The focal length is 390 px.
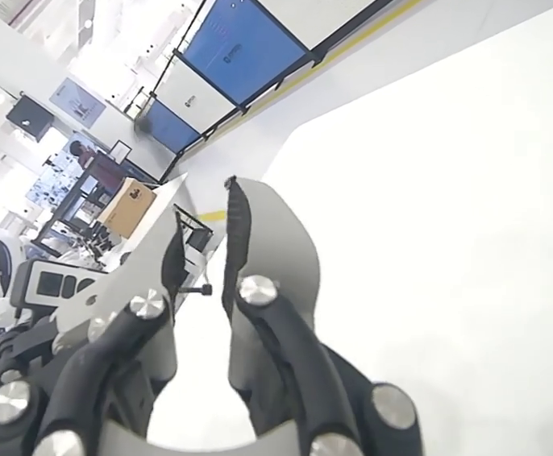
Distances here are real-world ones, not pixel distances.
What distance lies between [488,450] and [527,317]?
0.077 metres

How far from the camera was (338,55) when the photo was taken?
8.836ft

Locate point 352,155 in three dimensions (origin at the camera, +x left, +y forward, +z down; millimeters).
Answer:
(-94, 492, -96)

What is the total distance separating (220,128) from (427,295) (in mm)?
4323

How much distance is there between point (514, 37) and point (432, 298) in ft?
0.907

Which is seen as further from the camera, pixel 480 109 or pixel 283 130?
pixel 283 130

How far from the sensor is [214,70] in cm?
363.8

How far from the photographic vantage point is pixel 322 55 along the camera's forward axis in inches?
117.63

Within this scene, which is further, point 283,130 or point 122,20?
point 122,20

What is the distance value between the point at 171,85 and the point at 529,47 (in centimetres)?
433.8

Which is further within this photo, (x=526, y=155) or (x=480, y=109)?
(x=480, y=109)

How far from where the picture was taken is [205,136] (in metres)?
4.763

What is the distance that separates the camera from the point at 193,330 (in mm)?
539

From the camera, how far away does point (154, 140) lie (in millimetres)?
5271

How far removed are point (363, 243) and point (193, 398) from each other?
10.59 inches

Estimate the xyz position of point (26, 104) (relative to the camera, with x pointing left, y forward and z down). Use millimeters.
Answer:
(3470, 4422, -1742)

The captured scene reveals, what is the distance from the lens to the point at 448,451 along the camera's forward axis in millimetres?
224

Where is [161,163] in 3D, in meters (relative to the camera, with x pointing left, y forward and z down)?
(1.742, 5.292, -0.994)

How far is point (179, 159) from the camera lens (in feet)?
17.650

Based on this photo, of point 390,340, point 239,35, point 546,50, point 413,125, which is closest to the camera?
point 390,340

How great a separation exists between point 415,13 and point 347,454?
2.515m

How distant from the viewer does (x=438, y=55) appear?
5.719 feet

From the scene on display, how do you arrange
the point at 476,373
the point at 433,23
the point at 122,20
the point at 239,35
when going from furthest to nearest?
the point at 122,20 → the point at 239,35 → the point at 433,23 → the point at 476,373
